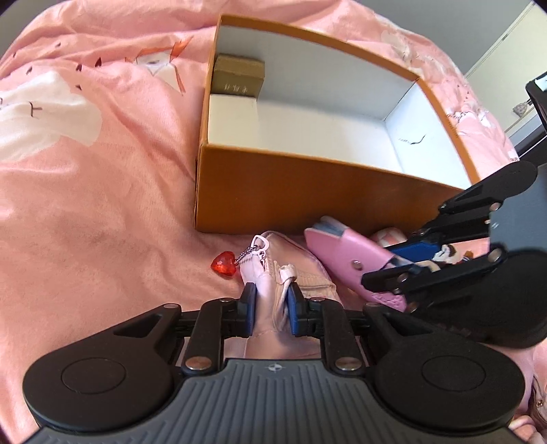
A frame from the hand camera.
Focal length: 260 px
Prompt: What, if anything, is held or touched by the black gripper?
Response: A crinkled pink wrapper or bag

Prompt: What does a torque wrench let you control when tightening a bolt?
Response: It lets you control how much turning force is applied to the bolt.

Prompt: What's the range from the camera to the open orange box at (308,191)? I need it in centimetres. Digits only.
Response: 16.7

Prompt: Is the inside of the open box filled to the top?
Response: No, most of the inside of the box is empty.

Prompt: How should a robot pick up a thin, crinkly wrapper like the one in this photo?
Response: Pinch it gently, without tearing it

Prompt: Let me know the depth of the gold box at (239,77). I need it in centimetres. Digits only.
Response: 23.4

